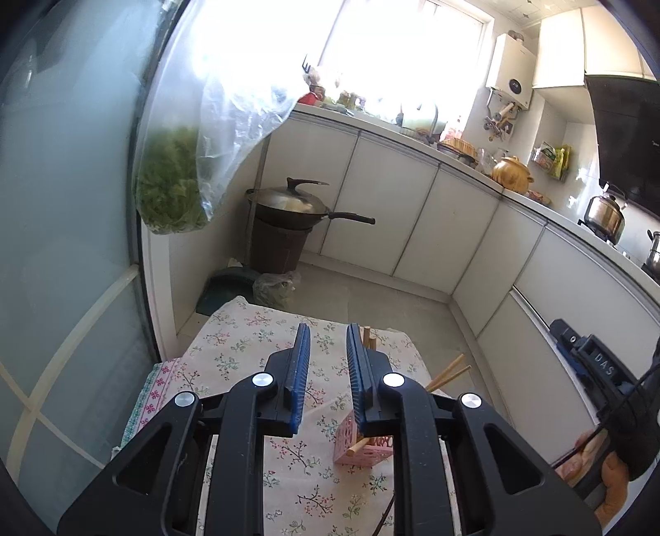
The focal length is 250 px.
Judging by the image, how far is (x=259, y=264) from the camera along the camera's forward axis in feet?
3.500

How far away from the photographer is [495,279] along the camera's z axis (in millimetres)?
1038

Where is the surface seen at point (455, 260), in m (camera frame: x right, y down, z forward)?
(0.696, -0.048, 1.292)

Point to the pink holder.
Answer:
[351, 449]

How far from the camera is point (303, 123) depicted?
1.003m

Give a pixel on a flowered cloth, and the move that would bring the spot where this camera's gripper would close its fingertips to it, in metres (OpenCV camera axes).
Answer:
(231, 350), offset (-0.191, 0.122, 0.320)

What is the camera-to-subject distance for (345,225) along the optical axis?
1.235 m

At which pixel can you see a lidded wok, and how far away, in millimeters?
(288,204), 906 millimeters

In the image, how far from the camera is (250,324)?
0.528 m

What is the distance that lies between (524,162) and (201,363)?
1939 mm

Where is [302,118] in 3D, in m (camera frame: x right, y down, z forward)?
(-0.120, -0.677, 0.994)

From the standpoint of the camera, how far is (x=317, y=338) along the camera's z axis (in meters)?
0.544

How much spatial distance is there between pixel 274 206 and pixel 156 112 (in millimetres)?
732

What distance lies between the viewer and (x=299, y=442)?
13.33 inches

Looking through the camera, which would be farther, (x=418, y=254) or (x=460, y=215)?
(x=418, y=254)

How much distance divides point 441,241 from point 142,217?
4.286ft

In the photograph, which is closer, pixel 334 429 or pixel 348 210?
pixel 334 429

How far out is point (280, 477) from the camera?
0.897ft

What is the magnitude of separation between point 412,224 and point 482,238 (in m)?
0.428

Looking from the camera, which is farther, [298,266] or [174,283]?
[298,266]
